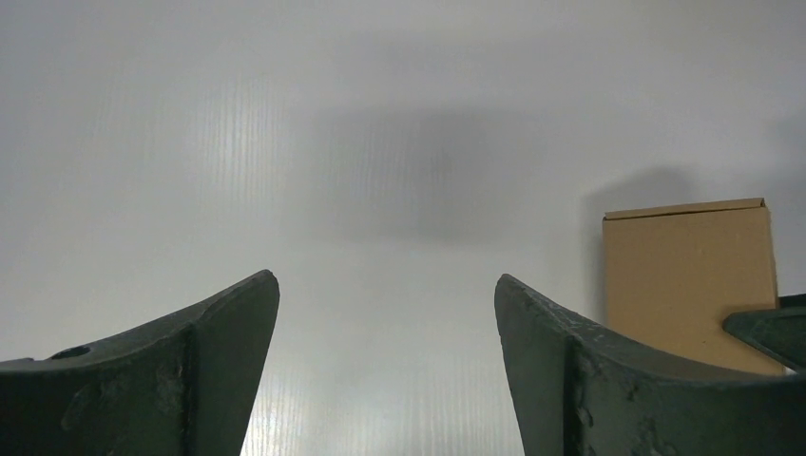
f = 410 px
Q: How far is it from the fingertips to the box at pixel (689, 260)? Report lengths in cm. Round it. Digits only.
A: 23
